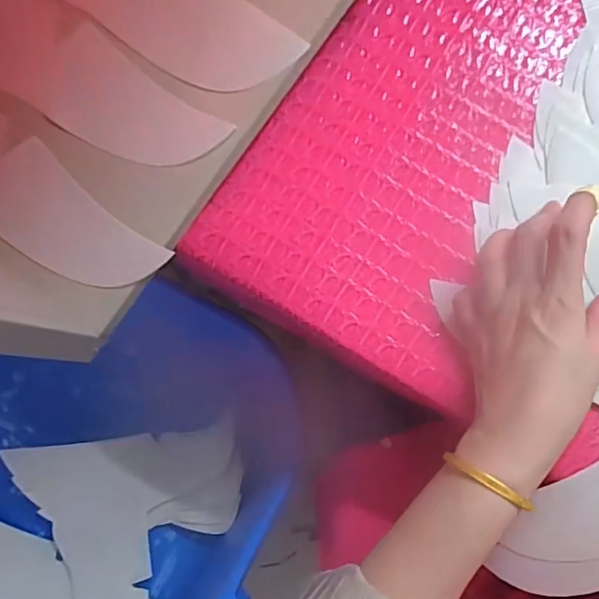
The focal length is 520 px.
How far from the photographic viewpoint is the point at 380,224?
33.0 cm

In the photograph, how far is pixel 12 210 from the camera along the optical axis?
38.2 cm

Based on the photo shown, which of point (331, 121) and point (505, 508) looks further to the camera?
point (331, 121)

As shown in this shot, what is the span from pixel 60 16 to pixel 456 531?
0.395 m

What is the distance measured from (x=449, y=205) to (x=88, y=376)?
546mm

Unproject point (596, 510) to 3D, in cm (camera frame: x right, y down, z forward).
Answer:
(17.4, 12.2, 26.6)

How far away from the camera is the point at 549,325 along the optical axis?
9.37 inches

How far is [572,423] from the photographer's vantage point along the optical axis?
0.234m

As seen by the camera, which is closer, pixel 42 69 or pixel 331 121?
pixel 331 121

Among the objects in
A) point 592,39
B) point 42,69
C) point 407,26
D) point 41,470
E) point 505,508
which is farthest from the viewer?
point 41,470

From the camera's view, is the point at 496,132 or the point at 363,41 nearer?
the point at 496,132

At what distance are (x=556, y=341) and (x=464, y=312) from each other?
6.1cm

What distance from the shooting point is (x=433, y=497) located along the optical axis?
0.812 feet

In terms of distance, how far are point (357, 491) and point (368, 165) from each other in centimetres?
24.8

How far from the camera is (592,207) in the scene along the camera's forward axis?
24.5 cm

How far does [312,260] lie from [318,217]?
0.027m

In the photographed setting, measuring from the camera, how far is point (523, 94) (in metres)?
0.326

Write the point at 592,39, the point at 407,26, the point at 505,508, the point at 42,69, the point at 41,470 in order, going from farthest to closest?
the point at 41,470 → the point at 42,69 → the point at 407,26 → the point at 592,39 → the point at 505,508

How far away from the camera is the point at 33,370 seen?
71.7 centimetres

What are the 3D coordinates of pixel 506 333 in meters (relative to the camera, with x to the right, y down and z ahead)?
(0.107, 0.018, 0.256)

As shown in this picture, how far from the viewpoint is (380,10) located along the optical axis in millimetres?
360

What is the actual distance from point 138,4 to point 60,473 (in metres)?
0.510

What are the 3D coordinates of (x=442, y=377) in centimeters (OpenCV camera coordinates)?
(8.6, 4.7, 29.8)
